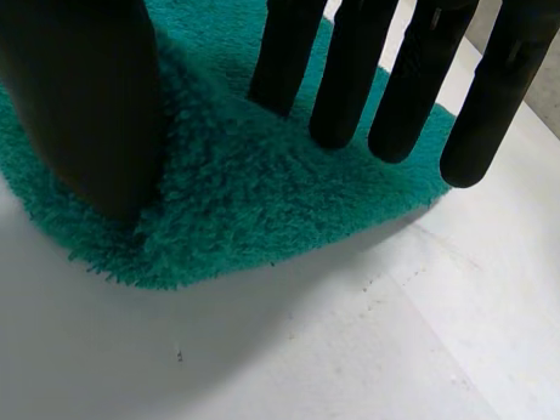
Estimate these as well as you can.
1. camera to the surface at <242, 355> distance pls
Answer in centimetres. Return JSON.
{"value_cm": 13.2}
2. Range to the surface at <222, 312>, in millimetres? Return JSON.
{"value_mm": 137}
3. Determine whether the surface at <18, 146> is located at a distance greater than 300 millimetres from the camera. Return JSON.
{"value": false}
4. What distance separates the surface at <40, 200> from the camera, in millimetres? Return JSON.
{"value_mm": 123}
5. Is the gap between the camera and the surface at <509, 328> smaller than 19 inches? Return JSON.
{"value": true}
